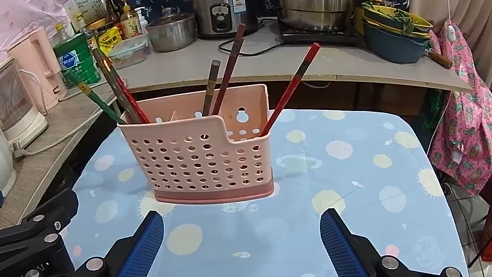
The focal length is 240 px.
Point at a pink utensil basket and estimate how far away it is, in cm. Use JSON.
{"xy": [191, 159], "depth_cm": 29.4}
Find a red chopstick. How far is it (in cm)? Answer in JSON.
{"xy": [315, 48], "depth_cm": 21.4}
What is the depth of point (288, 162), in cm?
38.9
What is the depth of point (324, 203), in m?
0.321
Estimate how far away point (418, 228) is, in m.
0.259
